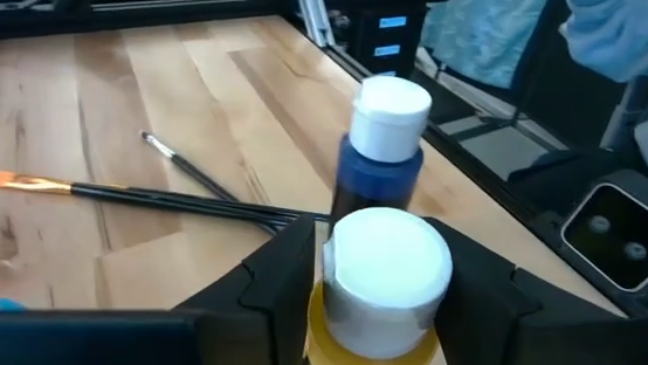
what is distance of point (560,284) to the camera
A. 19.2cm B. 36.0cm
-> A. 19.2cm
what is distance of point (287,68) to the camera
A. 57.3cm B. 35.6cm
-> B. 35.6cm
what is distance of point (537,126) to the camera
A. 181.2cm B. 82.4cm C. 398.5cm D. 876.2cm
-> A. 181.2cm
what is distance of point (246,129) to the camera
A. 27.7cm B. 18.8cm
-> A. 27.7cm
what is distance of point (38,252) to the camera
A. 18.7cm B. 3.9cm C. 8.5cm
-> A. 18.7cm
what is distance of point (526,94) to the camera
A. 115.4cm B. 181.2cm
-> B. 181.2cm
